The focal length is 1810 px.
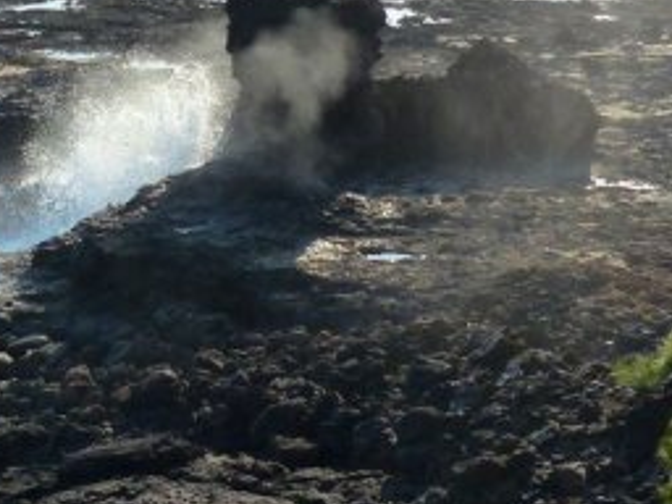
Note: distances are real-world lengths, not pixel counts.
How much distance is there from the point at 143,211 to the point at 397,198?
4.06 meters

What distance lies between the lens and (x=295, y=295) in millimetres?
24633

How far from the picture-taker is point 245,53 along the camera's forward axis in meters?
30.9

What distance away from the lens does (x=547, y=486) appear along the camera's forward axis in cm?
1814

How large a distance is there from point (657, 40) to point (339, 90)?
13551mm

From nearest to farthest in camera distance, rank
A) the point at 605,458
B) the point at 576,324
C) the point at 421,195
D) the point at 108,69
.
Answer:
the point at 605,458
the point at 576,324
the point at 421,195
the point at 108,69

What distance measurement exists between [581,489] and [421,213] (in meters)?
10.4

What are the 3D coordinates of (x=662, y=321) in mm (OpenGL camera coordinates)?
(3859, -810, -22429)

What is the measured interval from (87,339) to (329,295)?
3.29 metres

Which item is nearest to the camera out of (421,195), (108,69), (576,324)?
(576,324)

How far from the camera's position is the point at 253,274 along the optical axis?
25261mm

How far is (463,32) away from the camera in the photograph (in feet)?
139

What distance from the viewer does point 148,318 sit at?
80.5 ft

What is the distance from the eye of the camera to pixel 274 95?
97.8 ft

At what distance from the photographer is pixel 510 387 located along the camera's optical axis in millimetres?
20654

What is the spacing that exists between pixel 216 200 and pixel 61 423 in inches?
296

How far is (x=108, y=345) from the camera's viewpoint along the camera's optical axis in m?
23.9

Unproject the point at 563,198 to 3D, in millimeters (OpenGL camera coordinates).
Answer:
(3492, 854, -28847)

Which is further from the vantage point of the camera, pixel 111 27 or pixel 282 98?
pixel 111 27

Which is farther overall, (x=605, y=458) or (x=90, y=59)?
(x=90, y=59)

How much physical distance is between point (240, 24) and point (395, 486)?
13.7 metres

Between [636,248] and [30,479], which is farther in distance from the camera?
[636,248]

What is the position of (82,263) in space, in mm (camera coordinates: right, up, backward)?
(-3656, -184, -26059)
